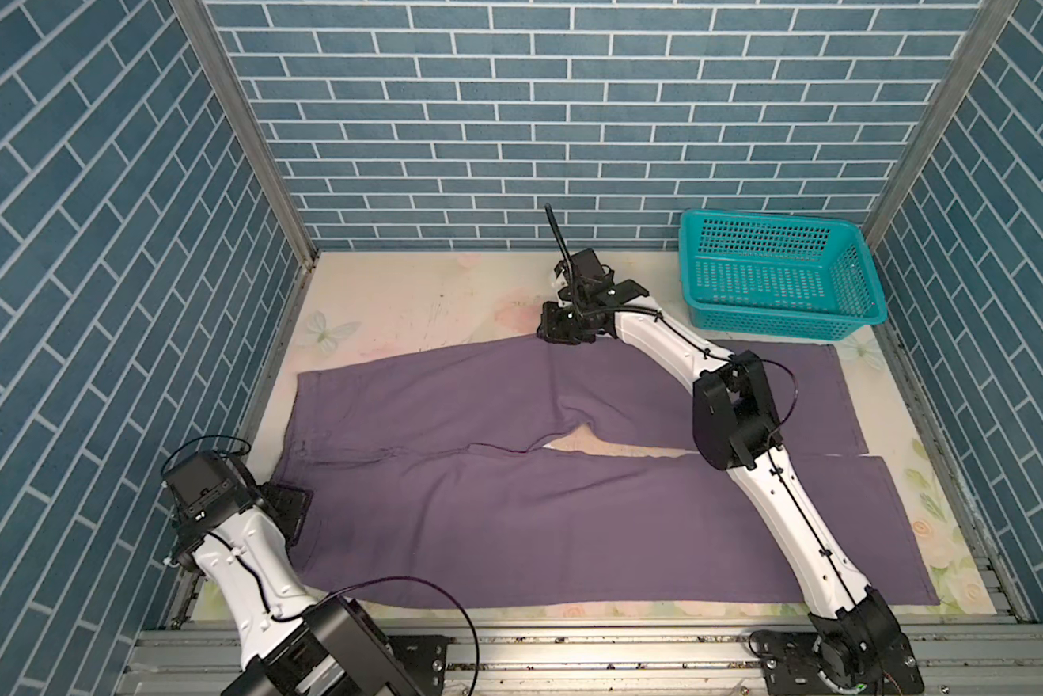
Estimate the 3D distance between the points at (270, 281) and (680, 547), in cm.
88.9
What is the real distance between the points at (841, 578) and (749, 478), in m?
0.147
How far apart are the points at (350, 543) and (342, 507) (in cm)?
5.8
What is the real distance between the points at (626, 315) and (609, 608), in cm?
40.3
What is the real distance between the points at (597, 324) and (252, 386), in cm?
67.3
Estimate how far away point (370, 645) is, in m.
0.434
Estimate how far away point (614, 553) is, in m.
0.847
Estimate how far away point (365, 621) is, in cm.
68.4
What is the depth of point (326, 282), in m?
1.190
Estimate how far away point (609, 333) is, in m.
0.845
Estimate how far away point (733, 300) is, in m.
1.161
